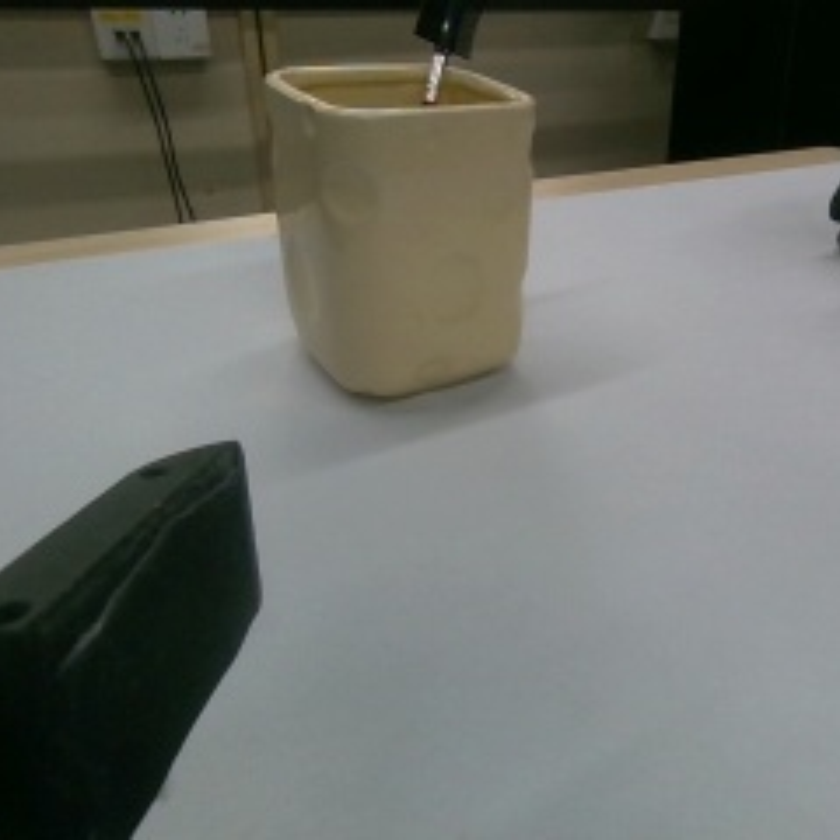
Q: To pick up the cup, how wide is it across?
A: 9.5 centimeters
Q: What is the longest dimension of the cup?
A: 13.4 centimeters
